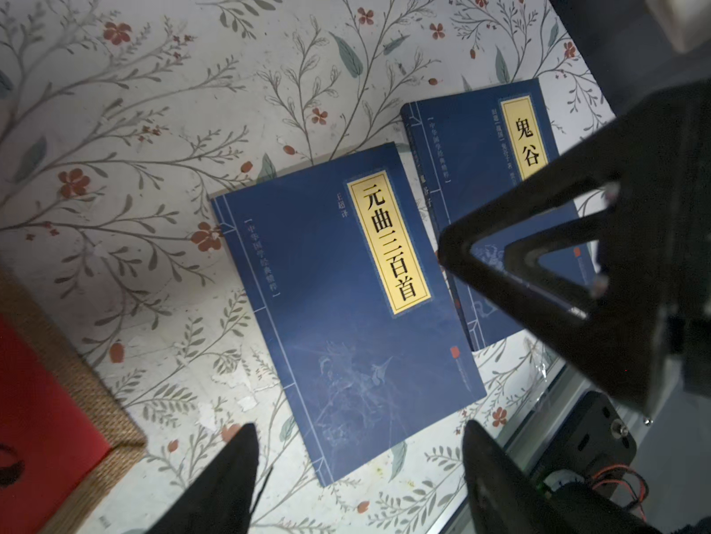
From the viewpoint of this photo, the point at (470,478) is 87 millimetres away.
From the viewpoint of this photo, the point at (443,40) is 247 millimetres away.
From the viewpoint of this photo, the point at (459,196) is 231 millimetres away.
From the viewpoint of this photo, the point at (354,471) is 207 millimetres away.
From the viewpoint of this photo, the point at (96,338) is 170 millimetres away.
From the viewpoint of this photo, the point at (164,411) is 177 millimetres away.
